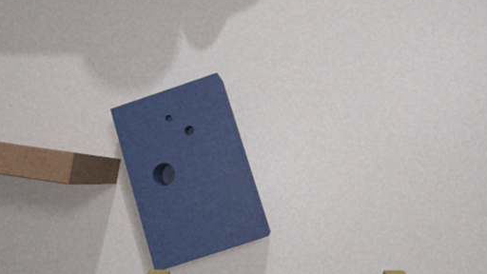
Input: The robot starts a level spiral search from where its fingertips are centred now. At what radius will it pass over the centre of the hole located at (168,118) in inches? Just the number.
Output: 4
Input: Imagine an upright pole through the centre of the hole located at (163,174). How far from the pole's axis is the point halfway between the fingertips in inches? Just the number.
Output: 3
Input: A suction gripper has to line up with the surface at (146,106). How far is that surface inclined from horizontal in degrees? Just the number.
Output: 0
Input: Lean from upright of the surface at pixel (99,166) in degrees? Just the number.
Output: 0
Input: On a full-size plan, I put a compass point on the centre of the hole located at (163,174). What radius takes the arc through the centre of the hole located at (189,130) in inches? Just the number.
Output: 1
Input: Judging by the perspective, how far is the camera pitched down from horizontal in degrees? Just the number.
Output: 78
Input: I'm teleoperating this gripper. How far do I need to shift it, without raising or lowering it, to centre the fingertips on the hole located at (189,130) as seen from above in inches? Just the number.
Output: 3
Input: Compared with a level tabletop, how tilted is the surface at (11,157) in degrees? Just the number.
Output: 0
